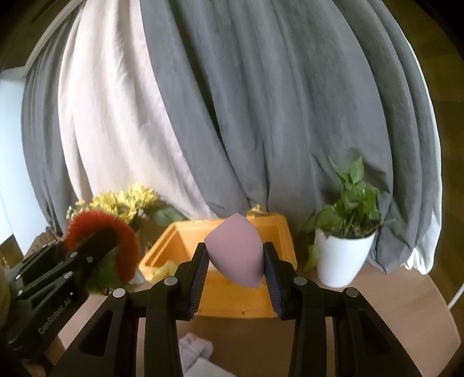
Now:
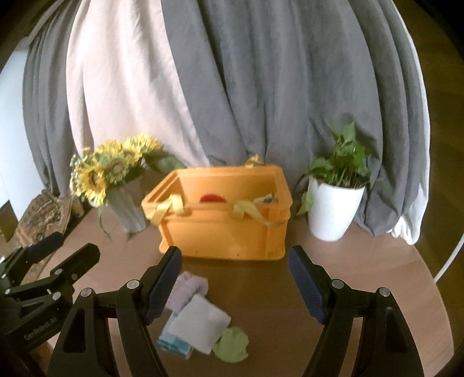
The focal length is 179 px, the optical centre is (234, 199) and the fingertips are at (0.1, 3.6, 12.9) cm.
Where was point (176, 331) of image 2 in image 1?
out of view
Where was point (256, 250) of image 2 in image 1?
[262, 307]
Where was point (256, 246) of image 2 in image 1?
[262, 303]
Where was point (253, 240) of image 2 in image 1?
[258, 295]
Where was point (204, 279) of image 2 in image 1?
[209, 343]
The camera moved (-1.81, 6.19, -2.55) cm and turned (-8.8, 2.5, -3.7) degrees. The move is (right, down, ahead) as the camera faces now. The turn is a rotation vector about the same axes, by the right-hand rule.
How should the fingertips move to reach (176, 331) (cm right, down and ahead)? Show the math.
Match in image 1: out of view, so can't triangulate
Depth by eye ~ 20.2 cm
Right of the camera ~ -8.7 cm
Down from the camera ~ 19.6 cm
From the fingertips = (right, down, depth) - fingertips = (-8.7, 19.6, 20.2) - (0.1, 3.6, 12.9) = (-8.8, 16.0, 7.3) cm
Between the fingers? no
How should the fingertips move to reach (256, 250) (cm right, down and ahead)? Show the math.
Match in image 1: (262, 307)
Lens distortion: too large to triangulate
Depth by eye ~ 36.4 cm
Right of the camera ~ 4.5 cm
Down from the camera ~ 10.7 cm
From the fingertips = (right, down, depth) - fingertips = (4.5, 10.7, 36.4) - (0.1, 3.6, 12.9) = (4.4, 7.1, 23.5) cm
Between the fingers? no
